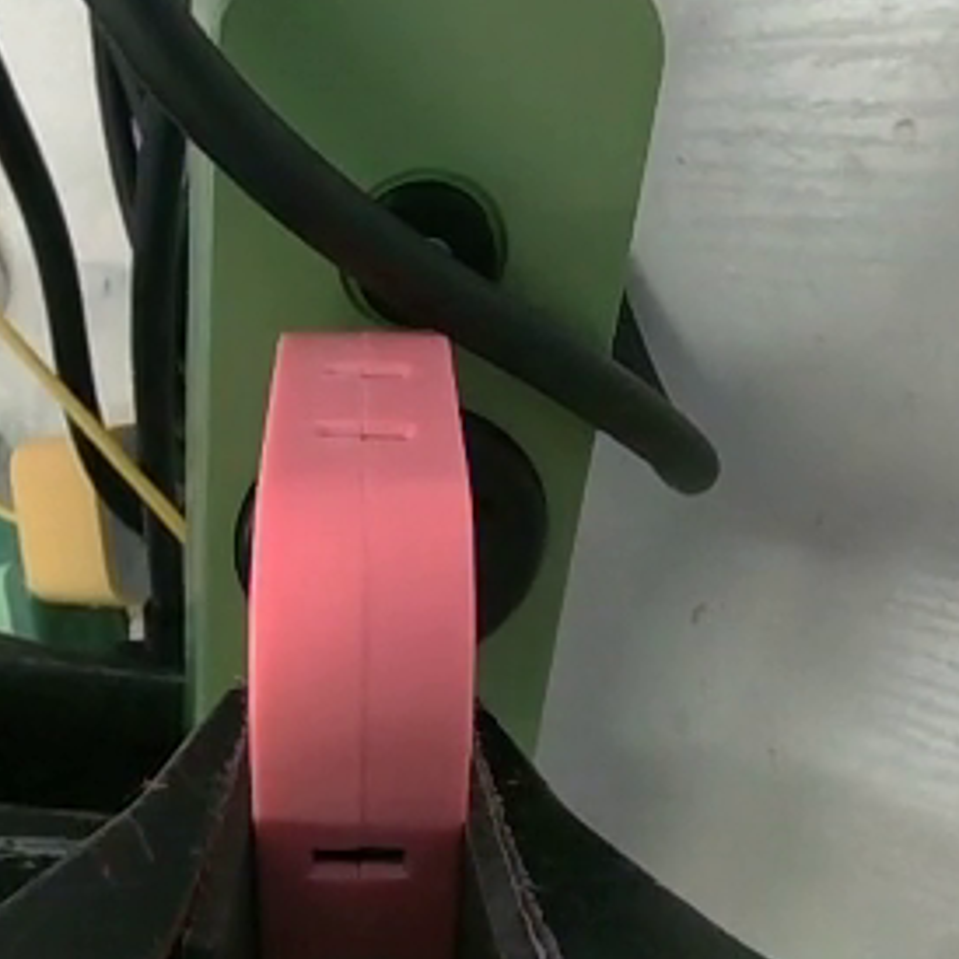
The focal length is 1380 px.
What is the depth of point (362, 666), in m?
0.101
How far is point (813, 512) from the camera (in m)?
0.202
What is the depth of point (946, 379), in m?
0.183
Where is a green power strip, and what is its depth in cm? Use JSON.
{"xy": [474, 71], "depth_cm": 14.1}
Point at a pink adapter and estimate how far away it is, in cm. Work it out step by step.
Position in the image: (365, 586)
Endpoints: (250, 717), (470, 717)
Apparent span = 470 − 250 = 220 px
Real span ≈ 1.6 cm
Distance = focal length × real span ÷ apparent span = 1380 × 1.6 ÷ 220 = 10.0 cm
